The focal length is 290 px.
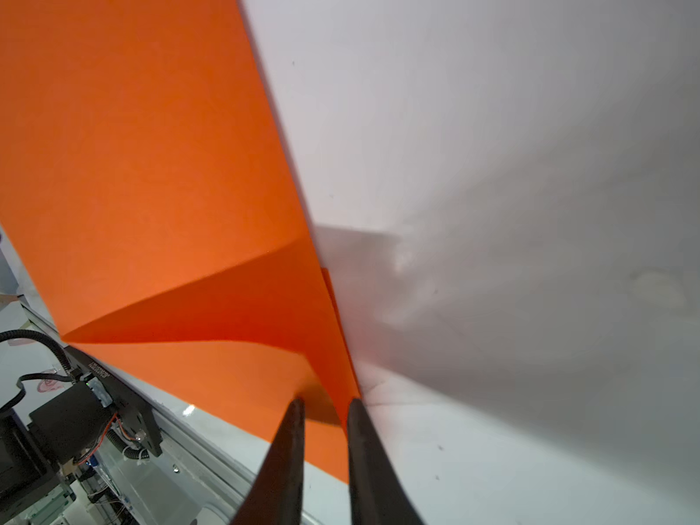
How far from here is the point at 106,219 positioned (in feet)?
0.339

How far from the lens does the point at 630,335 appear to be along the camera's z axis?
7.2 centimetres

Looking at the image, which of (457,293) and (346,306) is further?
(346,306)

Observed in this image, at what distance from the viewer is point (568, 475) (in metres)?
0.094

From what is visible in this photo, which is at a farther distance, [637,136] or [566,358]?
[566,358]

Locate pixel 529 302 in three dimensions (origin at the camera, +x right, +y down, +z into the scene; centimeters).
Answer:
(4.4, 0.9, 7.9)

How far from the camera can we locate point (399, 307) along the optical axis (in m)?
0.097

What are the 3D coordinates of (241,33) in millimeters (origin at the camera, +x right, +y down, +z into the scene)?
(-30, -59, 76)

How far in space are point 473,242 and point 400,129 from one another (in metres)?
0.032

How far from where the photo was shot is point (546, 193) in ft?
0.220

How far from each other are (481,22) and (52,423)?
1.457 feet

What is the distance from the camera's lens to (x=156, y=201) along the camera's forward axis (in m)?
0.095

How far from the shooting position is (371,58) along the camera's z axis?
0.229 ft

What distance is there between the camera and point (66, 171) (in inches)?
4.16

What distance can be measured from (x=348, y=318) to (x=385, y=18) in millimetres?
84

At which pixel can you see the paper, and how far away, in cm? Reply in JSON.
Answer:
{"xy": [140, 182], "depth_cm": 9.5}

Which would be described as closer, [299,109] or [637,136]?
[637,136]

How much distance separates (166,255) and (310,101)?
0.071 meters
